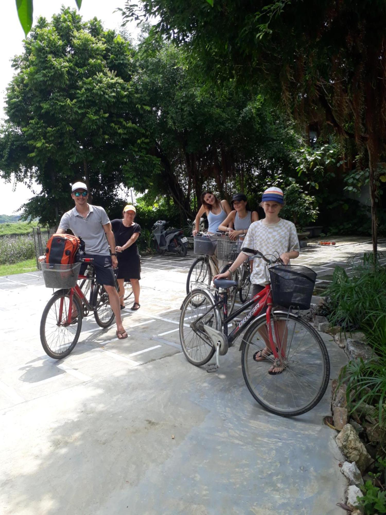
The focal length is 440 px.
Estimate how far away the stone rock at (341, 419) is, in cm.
305.5
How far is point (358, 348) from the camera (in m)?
3.676
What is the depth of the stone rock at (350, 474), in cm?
251.6
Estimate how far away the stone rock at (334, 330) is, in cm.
459.0
